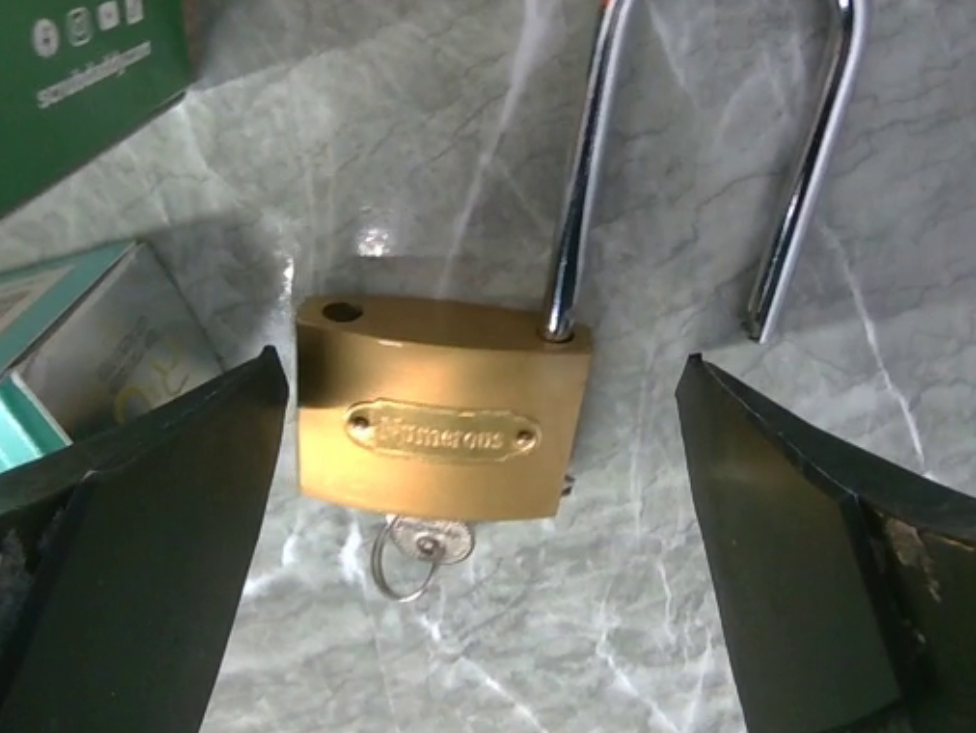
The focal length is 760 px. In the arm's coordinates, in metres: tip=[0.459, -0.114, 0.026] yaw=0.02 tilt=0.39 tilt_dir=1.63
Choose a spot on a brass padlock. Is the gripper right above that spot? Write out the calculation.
Brass padlock: at (446, 407)
Where the gripper would land: (477, 375)
Error right in the picture ≈ -0.005 m
Error up in the picture ≈ -0.004 m
Picture right, in the arm's axes = (cos(yaw), sin(yaw)) = (cos(0.02), sin(0.02)) = (1.000, 0.020)
Picture up, in the arm's axes = (-sin(yaw), cos(yaw)) = (-0.020, 1.000)
Move = error right × picture right + error up × picture up = -0.005 × (1.000, 0.020) + (-0.004) × (-0.020, 1.000) = (-0.005, -0.004) m
New position = tip + move = (0.459, -0.114) + (-0.005, -0.004) = (0.454, -0.118) m
Length of the move = √((-0.005)² + (-0.004)²) = 0.006 m
Lined up (within 0.02 m)? 0.006 < 0.02, so yes
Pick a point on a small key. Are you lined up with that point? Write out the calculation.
Small key: at (419, 550)
Where the gripper would land: (477, 375)
Error right in the picture ≈ -0.015 m
Error up in the picture ≈ -0.059 m
Picture right, in the arm's axes = (cos(yaw), sin(yaw)) = (cos(0.02), sin(0.02)) = (1.000, 0.020)
Picture up, in the arm's axes = (-sin(yaw), cos(yaw)) = (-0.020, 1.000)
Move = error right × picture right + error up × picture up = -0.015 × (1.000, 0.020) + (-0.059) × (-0.020, 1.000) = (-0.014, -0.059) m
New position = tip + move = (0.459, -0.114) + (-0.014, -0.059) = (0.445, -0.173) m
Length of the move = √((-0.014)² + (-0.059)²) = 0.061 m
Lined up (within 0.02 m)? 0.061 ≥ 0.02, so no
